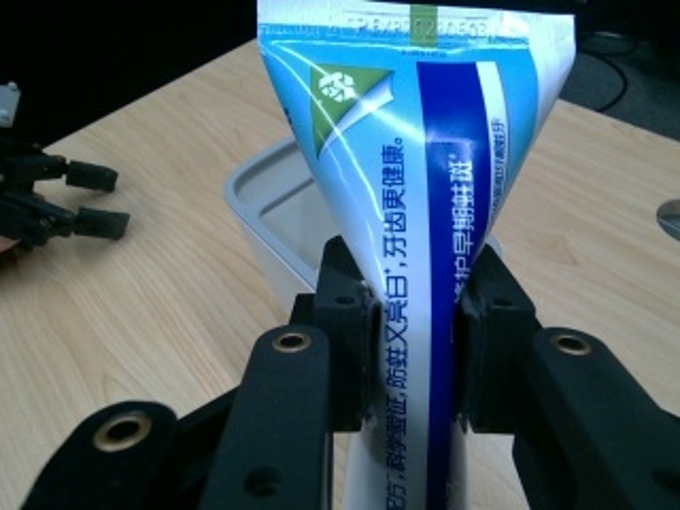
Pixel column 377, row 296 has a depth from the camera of 78 millimeters.
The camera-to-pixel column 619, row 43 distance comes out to 1584 millimeters.
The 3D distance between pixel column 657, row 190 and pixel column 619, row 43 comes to 1607 millimeters.
